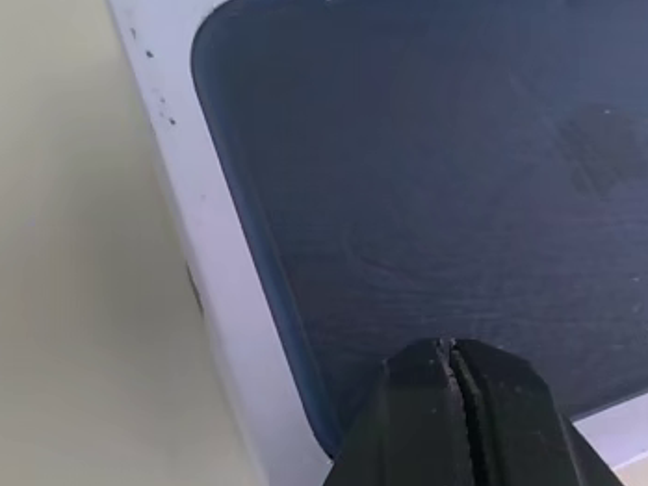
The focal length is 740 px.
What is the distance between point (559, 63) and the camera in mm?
117

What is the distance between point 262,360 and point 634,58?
3.05 inches

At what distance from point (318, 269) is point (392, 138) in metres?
0.023

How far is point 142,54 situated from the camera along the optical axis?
109 millimetres

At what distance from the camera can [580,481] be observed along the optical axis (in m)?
0.064

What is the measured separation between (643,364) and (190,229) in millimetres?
68

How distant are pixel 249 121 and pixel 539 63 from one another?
0.152 ft

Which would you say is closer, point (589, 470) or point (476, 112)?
point (589, 470)

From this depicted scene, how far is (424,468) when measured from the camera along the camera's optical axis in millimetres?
65

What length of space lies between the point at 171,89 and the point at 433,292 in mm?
47

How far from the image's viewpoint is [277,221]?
0.104 meters

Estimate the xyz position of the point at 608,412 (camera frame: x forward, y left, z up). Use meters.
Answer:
(0.102, -0.041, -0.025)

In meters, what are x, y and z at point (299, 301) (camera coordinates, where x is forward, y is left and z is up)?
(0.101, 0.003, -0.008)

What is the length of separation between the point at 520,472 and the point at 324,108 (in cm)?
6.4

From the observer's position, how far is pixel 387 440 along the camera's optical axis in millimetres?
68

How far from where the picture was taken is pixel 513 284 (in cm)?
10.5

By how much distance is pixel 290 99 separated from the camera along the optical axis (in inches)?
4.33

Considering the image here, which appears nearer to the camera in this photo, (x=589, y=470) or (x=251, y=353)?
(x=589, y=470)

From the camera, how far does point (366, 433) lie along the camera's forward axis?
7.2cm

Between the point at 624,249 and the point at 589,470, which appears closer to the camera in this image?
the point at 589,470

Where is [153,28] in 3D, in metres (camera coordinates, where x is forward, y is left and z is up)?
(0.111, 0.024, 0.031)
